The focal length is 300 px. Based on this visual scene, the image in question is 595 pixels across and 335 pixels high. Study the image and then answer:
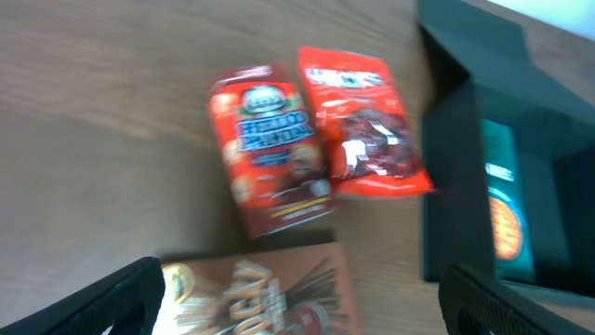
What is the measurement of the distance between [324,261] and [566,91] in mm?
384

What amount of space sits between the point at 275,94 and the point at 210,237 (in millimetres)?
131

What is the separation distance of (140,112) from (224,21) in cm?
13.6

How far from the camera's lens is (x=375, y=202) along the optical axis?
0.982 ft

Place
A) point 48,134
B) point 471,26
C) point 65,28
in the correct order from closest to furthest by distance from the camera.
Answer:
point 48,134 < point 65,28 < point 471,26

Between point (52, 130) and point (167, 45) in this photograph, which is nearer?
point (52, 130)

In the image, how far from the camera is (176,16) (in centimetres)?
30.8

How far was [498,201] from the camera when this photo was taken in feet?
0.91

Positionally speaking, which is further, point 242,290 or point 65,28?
point 65,28

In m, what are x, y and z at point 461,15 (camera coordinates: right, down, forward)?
(0.241, -0.227, 0.446)

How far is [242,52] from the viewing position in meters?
0.32

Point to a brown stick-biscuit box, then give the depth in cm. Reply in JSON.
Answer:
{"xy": [256, 293], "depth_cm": 21.9}

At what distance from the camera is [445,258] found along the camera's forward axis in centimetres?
26.3

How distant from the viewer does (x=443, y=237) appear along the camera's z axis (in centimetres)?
27.2

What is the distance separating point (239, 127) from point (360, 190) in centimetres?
11.6

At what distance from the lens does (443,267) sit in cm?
26.3

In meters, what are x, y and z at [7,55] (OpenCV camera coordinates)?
(-0.242, -0.093, 0.248)

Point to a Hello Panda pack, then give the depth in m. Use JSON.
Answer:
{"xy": [274, 162], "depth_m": 0.239}

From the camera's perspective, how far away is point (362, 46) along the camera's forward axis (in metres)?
0.37
